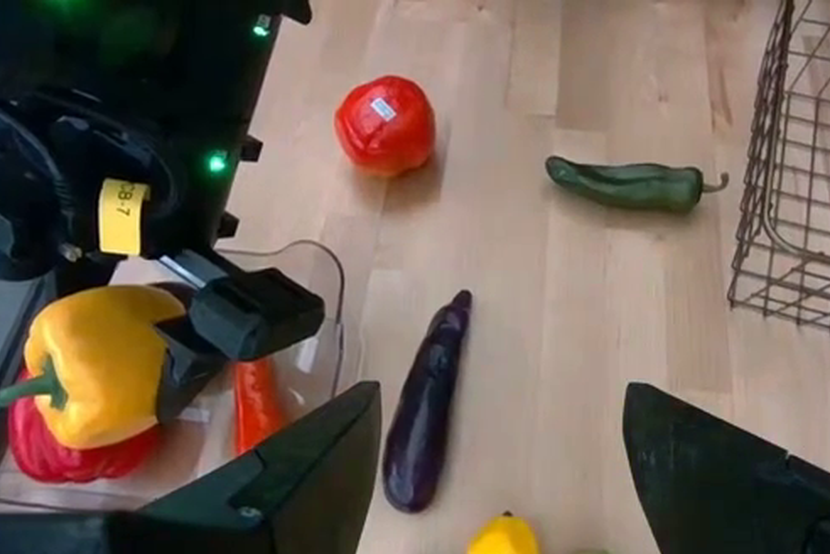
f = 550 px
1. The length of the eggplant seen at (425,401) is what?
About 14.4 cm, I think.
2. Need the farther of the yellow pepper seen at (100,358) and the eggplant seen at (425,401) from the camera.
The eggplant lies farther out.
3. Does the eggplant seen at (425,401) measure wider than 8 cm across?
No.
